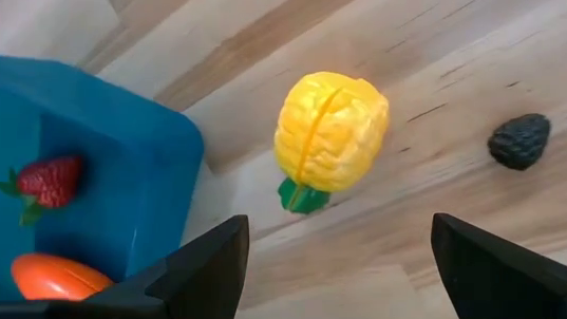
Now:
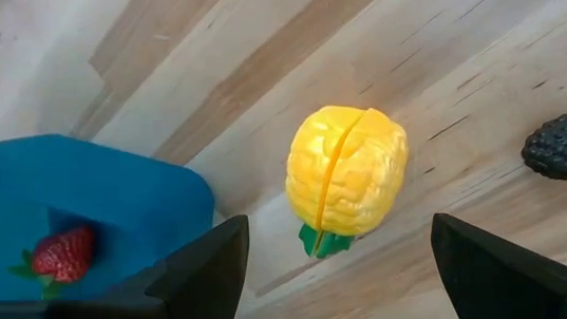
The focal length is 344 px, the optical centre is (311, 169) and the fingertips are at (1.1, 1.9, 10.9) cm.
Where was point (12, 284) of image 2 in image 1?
out of view
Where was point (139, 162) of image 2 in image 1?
[140, 103]
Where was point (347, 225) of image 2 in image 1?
[324, 178]
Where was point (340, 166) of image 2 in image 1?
[327, 119]
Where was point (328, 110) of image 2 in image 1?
[323, 74]
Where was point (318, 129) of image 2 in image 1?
[311, 86]
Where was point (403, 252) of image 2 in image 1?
[372, 224]
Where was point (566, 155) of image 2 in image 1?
[523, 146]
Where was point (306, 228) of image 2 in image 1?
[287, 182]
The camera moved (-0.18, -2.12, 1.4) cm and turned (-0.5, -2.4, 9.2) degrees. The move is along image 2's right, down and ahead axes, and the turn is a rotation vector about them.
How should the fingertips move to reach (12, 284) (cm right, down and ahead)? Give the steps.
Same point in image 1: out of view, so can't triangulate
Estimated depth ≈ 20.7 cm
Right of the camera ≈ -18.3 cm
Down from the camera ≈ 7.0 cm
Offset = (right, down, depth) - fingertips = (-18.3, 7.0, 20.7) - (1.1, 1.9, 10.9) = (-19.4, 5.1, 9.8) cm
Between the fingers? no
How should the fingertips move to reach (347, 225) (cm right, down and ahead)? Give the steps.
Same point in image 1: (324, 178)
Lens distortion: small
With the camera's turn undone = (324, 178) rotated by (0.5, 2.4, -9.2) degrees = (339, 172)
Disparity in y = 172 - 225 = -53 px
Pixels from centre = 172 - 169 = 3 px
Depth = (focal length × move down - pixels from centre × move ahead) / disparity = (344 × (-2.12) - 3 × 1.4) / (-53) = (-729.28 - 4.2) / (-53) = -733.48 / (-53) = 13.8 cm
Right of the camera = (x - centre x) × depth / focal length = (347 - 311) × 13.8 / 344 = 1.4 cm
Down from the camera = (y - centre y) × depth / focal length = (225 - 169) × 13.8 / 344 = 2.2 cm
Offset = (right, down, depth) - fingertips = (1.4, 2.2, 13.8) - (1.1, 1.9, 10.9) = (0.3, 0.3, 2.9) cm
Between the fingers? no
